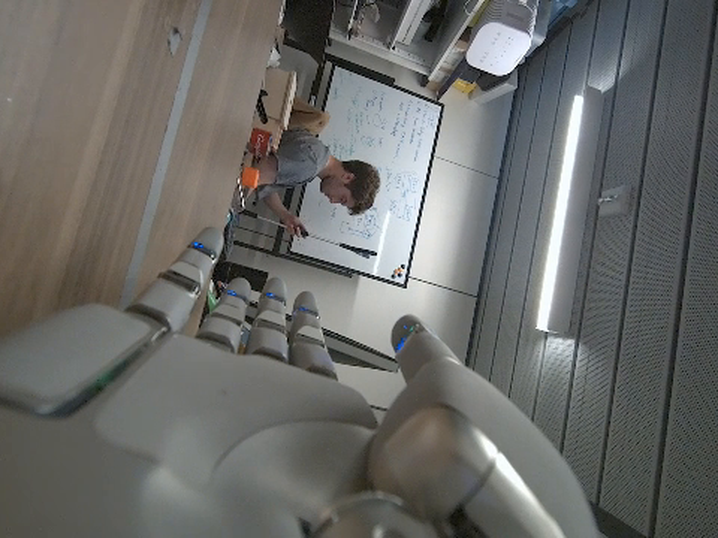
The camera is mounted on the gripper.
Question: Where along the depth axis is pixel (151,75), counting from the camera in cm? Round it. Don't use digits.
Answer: twenty centimetres

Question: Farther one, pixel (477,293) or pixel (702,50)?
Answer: pixel (477,293)

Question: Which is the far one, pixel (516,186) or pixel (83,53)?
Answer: pixel (516,186)

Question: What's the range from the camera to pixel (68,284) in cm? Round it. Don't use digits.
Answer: sixteen centimetres

